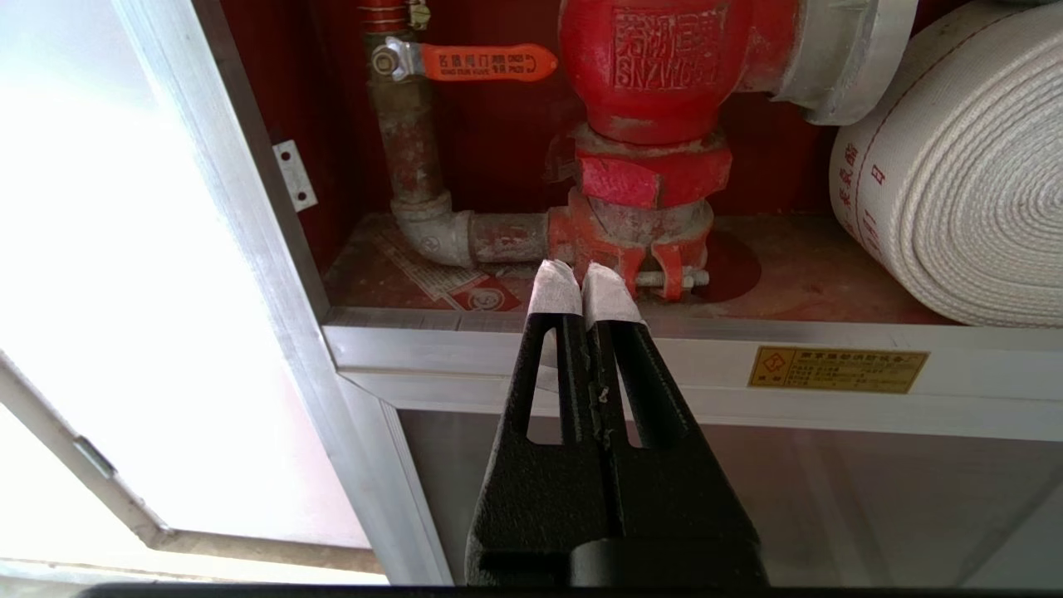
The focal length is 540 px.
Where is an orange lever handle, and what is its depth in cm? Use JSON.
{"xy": [486, 61], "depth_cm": 27.4}
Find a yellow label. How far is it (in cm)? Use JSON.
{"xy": [838, 370], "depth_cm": 31.3}
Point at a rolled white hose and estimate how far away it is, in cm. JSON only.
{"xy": [964, 183], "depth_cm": 27.7}
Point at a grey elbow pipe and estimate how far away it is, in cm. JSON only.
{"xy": [431, 228], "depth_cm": 37.0}
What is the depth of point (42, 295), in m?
0.68
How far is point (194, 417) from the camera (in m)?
0.81
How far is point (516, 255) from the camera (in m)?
0.38
